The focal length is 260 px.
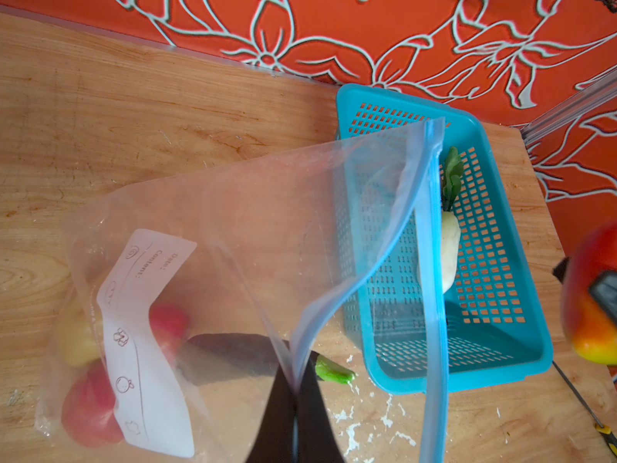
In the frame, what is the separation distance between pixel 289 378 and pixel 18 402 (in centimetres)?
32.6

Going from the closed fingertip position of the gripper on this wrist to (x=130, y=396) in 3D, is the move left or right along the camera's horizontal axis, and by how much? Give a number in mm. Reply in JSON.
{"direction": "left", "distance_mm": 121}

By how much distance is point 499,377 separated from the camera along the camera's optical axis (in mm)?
302

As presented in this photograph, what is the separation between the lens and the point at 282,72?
480 mm

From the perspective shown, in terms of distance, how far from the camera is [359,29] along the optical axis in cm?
42.8

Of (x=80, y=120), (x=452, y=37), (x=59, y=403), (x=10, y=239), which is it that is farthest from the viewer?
(x=452, y=37)

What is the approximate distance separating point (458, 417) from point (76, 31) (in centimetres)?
75.7

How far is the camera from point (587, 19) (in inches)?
17.76

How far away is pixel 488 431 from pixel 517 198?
43.2cm

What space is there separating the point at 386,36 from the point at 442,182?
0.252 meters

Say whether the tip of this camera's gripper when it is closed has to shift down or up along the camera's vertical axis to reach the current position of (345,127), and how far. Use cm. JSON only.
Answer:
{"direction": "up", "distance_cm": 17.3}

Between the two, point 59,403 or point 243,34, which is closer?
point 59,403

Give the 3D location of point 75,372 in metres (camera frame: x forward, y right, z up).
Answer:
(0.236, -0.222, -0.124)

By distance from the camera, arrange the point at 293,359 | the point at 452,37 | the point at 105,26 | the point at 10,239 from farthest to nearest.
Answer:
the point at 452,37, the point at 105,26, the point at 10,239, the point at 293,359

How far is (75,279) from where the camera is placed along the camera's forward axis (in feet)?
0.871

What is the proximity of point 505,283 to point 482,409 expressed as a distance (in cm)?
17.9

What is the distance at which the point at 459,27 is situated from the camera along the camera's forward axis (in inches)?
17.42

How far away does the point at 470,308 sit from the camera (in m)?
0.418

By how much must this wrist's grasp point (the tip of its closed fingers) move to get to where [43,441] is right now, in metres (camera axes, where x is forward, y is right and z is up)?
(0.138, -0.241, -0.135)

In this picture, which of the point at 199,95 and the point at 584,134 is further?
the point at 584,134

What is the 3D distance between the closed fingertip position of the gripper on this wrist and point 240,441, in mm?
257

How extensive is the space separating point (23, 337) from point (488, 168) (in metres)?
0.620

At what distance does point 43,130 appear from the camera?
300 millimetres

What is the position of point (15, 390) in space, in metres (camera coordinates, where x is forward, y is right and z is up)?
(0.235, -0.279, -0.141)

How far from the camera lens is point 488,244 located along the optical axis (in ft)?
1.339

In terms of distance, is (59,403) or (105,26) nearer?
(59,403)

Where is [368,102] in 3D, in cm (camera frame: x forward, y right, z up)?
(37.8, 8.7, 17.7)
